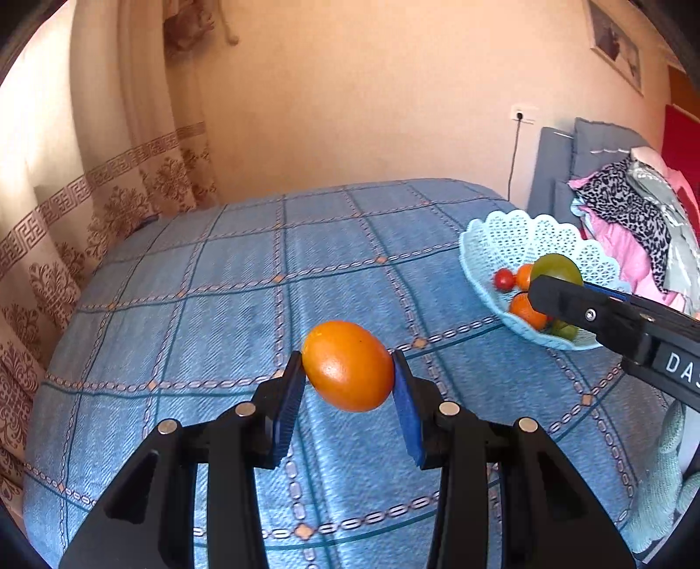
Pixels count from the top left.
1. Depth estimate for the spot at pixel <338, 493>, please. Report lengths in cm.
14.2 cm.
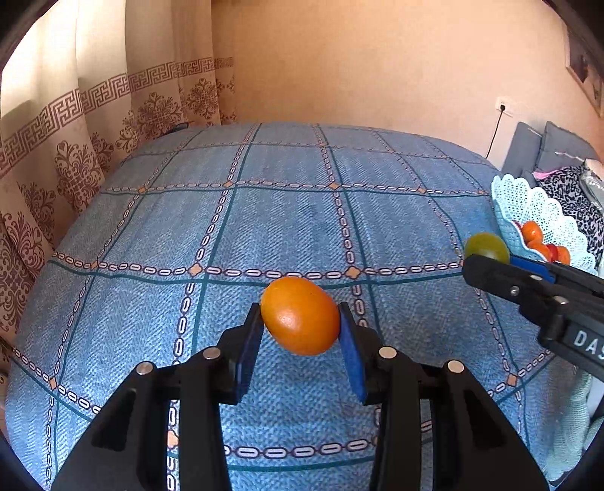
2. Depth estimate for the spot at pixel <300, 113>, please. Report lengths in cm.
100.0 cm.
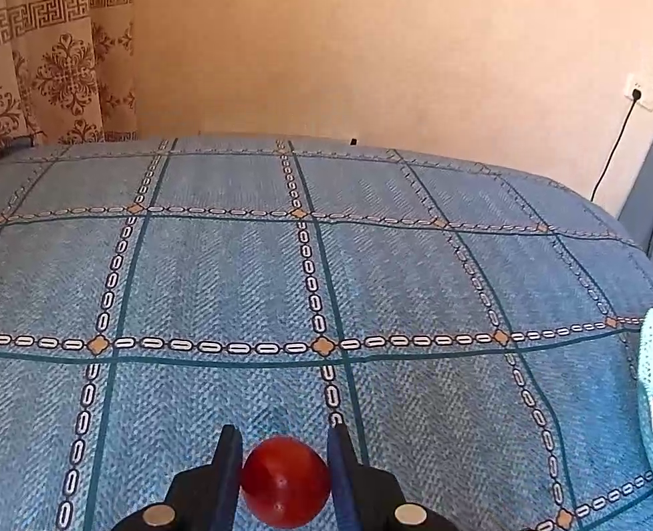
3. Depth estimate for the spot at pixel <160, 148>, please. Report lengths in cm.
39.6 cm.
